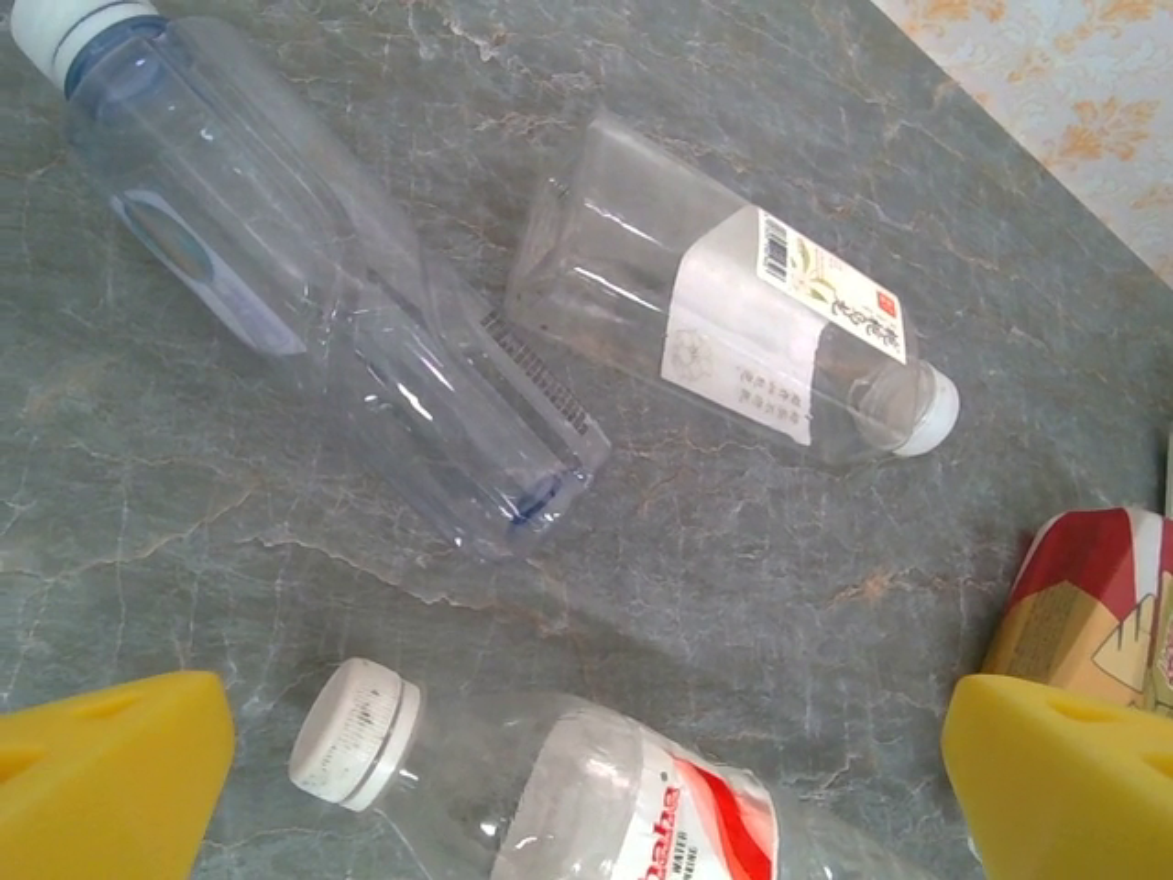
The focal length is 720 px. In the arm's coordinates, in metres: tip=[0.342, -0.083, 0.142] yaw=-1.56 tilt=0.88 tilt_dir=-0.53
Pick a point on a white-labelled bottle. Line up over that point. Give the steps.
White-labelled bottle: pixel (503, 787)
Spot straight below the gripper: (386, 679)
Error right in the picture ~ 0.026 m
Error up in the picture ~ -0.025 m
Picture right, in the arm's axes = (cos(yaw), sin(yaw)) = (cos(-1.56), sin(-1.56)) = (0.011, -1.000)
Picture up, in the arm's axes = (-sin(yaw), cos(yaw)) = (1.000, 0.011)
Move = error right * picture right + error up * picture up = 0.026 * (0.011, -1.000) + (-0.025) * (1.000, 0.011) = (-0.025, -0.026) m
New position = tip + move = (0.342, -0.083) + (-0.025, -0.026) = (0.317, -0.109) m
Distance to move = sqrt((-0.025)**2 + (-0.026)**2) = 0.036 m
Lined up already (within 0.02 m)? 0.036 >= 0.02, so no
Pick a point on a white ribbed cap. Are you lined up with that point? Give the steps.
White ribbed cap: pixel (352, 743)
Spot straight below the gripper: (386, 679)
Error right in the picture ~ -0.008 m
Error up in the picture ~ -0.014 m
Picture right, in the arm's axes = (cos(yaw), sin(yaw)) = (cos(-1.56), sin(-1.56)) = (0.011, -1.000)
Picture up, in the arm's axes = (-sin(yaw), cos(yaw)) = (1.000, 0.011)
Move = error right * picture right + error up * picture up = -0.008 * (0.011, -1.000) + (-0.014) * (1.000, 0.011) = (-0.014, 0.008) m
New position = tip + move = (0.342, -0.083) + (-0.014, 0.008) = (0.328, -0.075) m
Distance to move = sqrt((-0.014)**2 + 0.008**2) = 0.016 m
Lined up (within 0.02 m)? 0.016 < 0.02, so yes
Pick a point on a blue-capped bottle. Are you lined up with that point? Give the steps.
Blue-capped bottle: pixel (209, 156)
Spot straight below the gripper: (386, 679)
Error right in the picture ~ -0.053 m
Error up in the picture ~ 0.120 m
Picture right, in the arm's axes = (cos(yaw), sin(yaw)) = (cos(-1.56), sin(-1.56)) = (0.011, -1.000)
Picture up, in the arm's axes = (-sin(yaw), cos(yaw)) = (1.000, 0.011)
Move = error right * picture right + error up * picture up = -0.053 * (0.011, -1.000) + 0.120 * (1.000, 0.011) = (0.119, 0.054) m
New position = tip + move = (0.342, -0.083) + (0.119, 0.054) = (0.461, -0.029) m
Distance to move = sqrt(0.119**2 + 0.054**2) = 0.131 m
Lined up (within 0.02 m)? 0.131 >= 0.02, so no
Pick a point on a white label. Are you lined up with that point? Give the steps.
White label: pixel (803, 270)
Spot straight below the gripper: (386, 679)
Error right in the picture ~ 0.139 m
Error up in the picture ~ 0.137 m
Picture right, in the arm's axes = (cos(yaw), sin(yaw)) = (cos(-1.56), sin(-1.56)) = (0.011, -1.000)
Picture up, in the arm's axes = (-sin(yaw), cos(yaw)) = (1.000, 0.011)
Move = error right * picture right + error up * picture up = 0.139 * (0.011, -1.000) + 0.137 * (1.000, 0.011) = (0.139, -0.137) m
New position = tip + move = (0.342, -0.083) + (0.139, -0.137) = (0.481, -0.220) m
Distance to move = sqrt(0.139**2 + (-0.137)**2) = 0.195 m
Lined up (within 0.02 m)? 0.195 >= 0.02, so no
